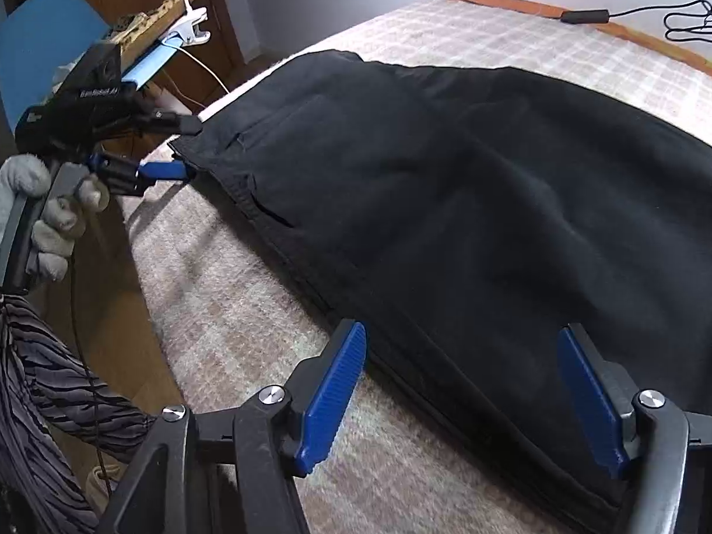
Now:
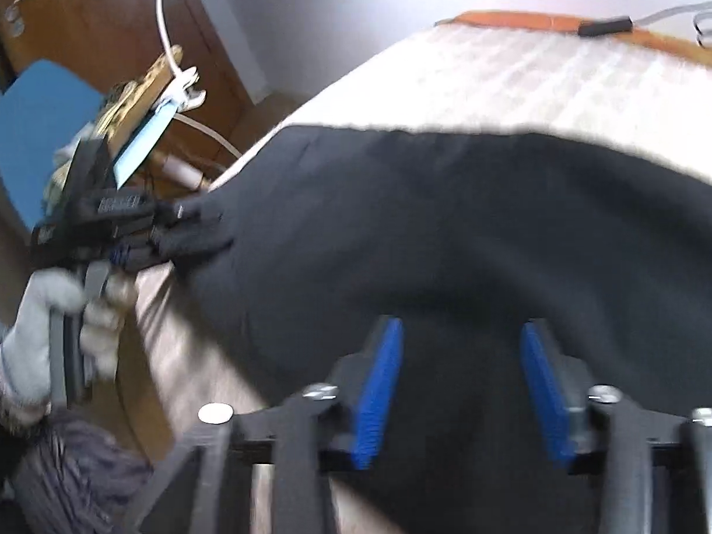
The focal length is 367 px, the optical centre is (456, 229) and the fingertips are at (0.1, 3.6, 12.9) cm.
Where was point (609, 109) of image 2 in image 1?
[577, 74]
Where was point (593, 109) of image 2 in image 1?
[562, 73]
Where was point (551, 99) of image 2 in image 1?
[528, 60]
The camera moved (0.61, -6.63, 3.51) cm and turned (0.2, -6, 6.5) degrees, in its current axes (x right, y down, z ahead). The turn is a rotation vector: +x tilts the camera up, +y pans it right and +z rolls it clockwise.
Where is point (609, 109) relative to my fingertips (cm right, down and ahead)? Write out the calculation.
Match in image 1: (577, 74)
Lens distortion: too large to triangulate
Depth by eye ≈ 27.0 cm
Right of the camera ≈ 12.5 cm
Down from the camera ≈ -9.8 cm
From the fingertips = (right, down, depth) - fingertips = (12.5, -9.8, 27.0) - (0.1, 3.6, 12.9) = (12.4, -13.4, 14.1) cm
Would the fingertips close on that exact spot? no
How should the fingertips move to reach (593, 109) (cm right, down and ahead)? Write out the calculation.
Match in image 1: (562, 73)
Lens distortion: too large to triangulate
Depth by eye ≈ 27.2 cm
Right of the camera ≈ 11.1 cm
Down from the camera ≈ -9.7 cm
From the fingertips = (right, down, depth) - fingertips = (11.1, -9.7, 27.2) - (0.1, 3.6, 12.9) = (11.0, -13.3, 14.3) cm
Would the fingertips close on that exact spot? no
